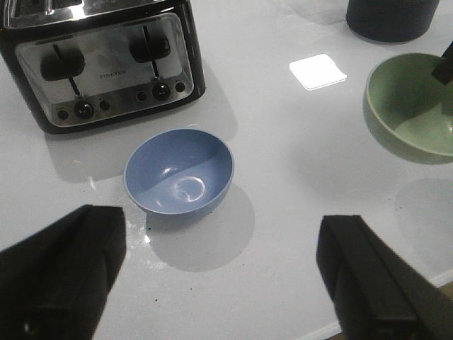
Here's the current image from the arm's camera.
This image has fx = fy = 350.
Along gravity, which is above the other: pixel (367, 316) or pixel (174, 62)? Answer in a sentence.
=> Pixel (367, 316) is higher.
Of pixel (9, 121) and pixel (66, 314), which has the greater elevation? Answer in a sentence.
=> It's pixel (66, 314).
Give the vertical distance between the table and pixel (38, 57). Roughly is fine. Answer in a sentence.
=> It's 14 cm up.
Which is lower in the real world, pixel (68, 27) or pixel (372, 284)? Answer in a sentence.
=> Pixel (68, 27) is lower.
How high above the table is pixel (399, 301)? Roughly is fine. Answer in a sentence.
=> It's 30 cm up.
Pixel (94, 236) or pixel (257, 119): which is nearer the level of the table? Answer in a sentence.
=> It's pixel (257, 119).
